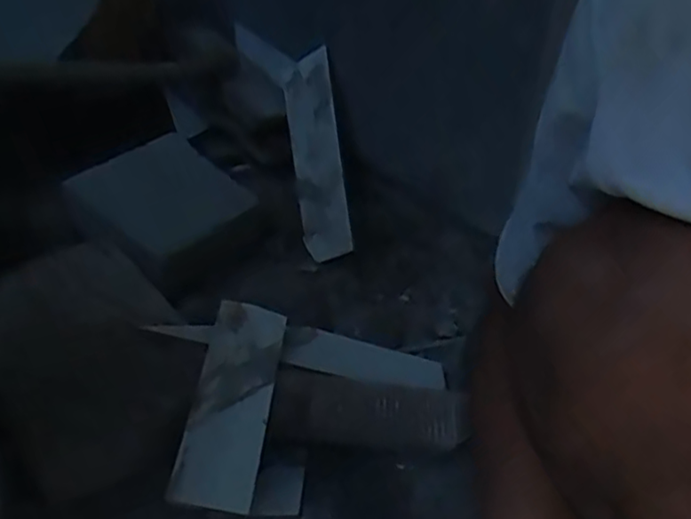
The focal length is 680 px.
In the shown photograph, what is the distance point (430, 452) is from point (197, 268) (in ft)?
1.214

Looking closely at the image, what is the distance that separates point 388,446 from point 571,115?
477mm

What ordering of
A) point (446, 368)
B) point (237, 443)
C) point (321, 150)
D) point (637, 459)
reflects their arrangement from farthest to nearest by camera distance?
point (321, 150), point (446, 368), point (237, 443), point (637, 459)

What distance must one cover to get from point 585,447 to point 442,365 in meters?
0.526

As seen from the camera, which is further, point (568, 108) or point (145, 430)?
point (145, 430)

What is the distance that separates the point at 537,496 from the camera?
1.391 feet

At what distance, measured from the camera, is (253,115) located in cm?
100.1

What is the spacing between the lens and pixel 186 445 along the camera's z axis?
24.88 inches

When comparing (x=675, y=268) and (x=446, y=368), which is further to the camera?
(x=446, y=368)

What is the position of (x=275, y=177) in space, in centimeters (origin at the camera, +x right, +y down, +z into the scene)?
(-10.4, -12.2, 101.2)

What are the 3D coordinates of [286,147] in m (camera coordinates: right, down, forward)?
(-0.088, -0.166, 1.015)

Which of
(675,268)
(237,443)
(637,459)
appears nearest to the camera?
(675,268)

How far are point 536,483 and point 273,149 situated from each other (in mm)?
701

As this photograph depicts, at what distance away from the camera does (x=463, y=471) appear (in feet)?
2.229

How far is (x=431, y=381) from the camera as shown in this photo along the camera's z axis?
2.549 ft

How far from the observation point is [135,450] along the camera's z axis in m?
0.665

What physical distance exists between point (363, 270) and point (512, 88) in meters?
0.298

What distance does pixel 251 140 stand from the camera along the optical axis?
1003 mm

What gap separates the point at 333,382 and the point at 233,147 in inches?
16.94

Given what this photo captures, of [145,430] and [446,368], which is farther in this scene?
[446,368]

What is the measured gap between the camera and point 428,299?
0.893 m

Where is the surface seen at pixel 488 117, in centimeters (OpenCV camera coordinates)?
(17.3, -17.0, 81.8)

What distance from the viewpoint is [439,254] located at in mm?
889
